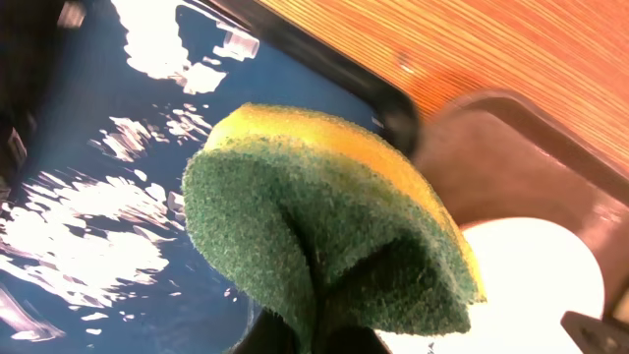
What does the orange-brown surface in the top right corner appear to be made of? It appears to be made of wood.
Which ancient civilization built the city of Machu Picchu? Machu Picchu was built by the Inca civilization.
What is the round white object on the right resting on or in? The round white object is in a brown tray.
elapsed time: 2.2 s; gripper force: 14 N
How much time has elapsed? 2.2 s
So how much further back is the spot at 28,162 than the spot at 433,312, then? About 93 mm
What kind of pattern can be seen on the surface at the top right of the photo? Wood grain
